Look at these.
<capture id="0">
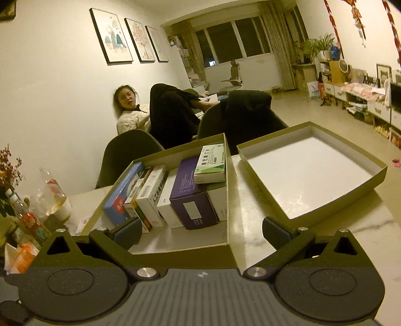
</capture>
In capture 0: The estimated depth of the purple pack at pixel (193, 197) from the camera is 310mm.
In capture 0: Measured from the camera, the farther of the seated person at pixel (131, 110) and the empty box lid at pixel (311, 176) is the seated person.
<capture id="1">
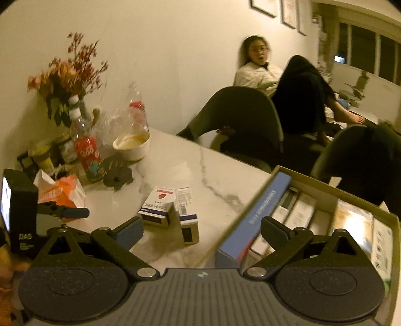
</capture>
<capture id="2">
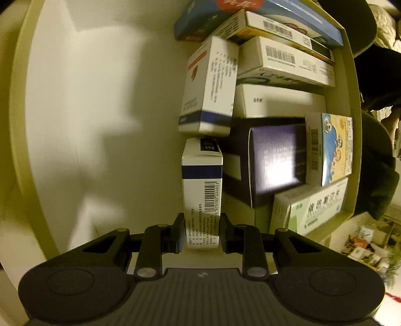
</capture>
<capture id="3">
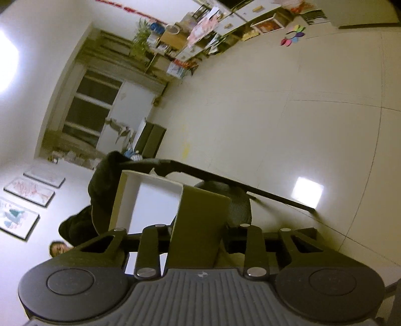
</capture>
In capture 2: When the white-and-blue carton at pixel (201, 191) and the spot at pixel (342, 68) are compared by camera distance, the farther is the spot at pixel (342, 68).
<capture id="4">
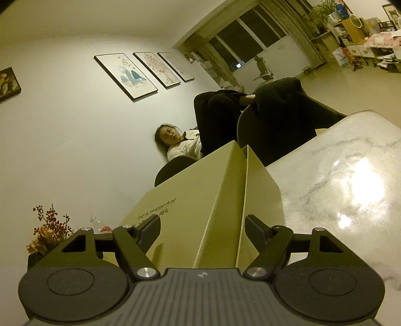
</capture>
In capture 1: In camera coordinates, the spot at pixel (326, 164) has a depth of 589mm.
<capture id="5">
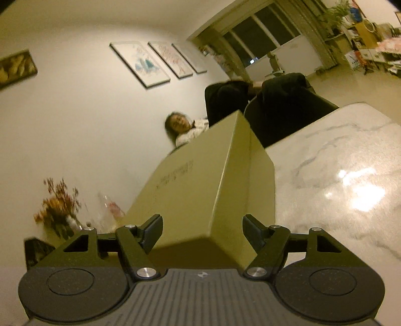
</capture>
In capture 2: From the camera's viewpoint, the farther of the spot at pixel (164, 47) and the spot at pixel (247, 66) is the spot at pixel (164, 47).
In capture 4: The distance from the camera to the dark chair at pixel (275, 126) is 709mm.
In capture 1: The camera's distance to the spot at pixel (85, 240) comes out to 75mm.
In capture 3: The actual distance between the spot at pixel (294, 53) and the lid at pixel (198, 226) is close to 1596mm.
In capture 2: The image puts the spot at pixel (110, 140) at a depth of 161mm.
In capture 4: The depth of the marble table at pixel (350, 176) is 235mm.
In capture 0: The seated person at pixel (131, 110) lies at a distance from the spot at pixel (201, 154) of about 1294mm.
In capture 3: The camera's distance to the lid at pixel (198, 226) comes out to 103mm.
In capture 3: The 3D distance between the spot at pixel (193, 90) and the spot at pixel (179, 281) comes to 2873mm.
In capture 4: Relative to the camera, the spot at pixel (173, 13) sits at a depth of 2293mm.
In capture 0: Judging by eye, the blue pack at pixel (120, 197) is 343mm from the camera.
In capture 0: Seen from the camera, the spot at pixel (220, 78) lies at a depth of 4036mm.
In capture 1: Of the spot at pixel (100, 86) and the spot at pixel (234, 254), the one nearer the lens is the spot at pixel (234, 254).
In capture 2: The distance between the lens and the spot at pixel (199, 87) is 134mm.
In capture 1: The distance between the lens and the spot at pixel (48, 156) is 470mm.
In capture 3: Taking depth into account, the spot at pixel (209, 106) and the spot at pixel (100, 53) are 3589mm apart.
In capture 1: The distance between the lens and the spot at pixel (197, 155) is 548mm.
